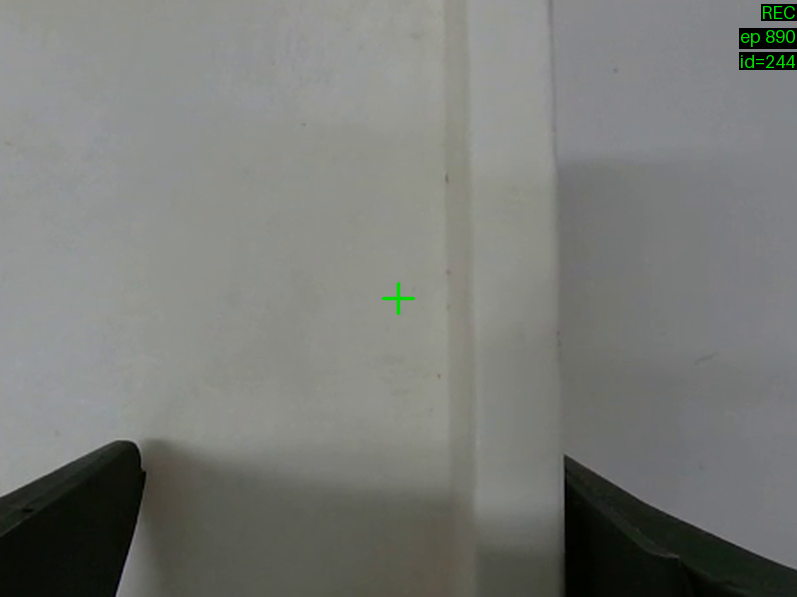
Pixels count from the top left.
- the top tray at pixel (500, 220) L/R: right
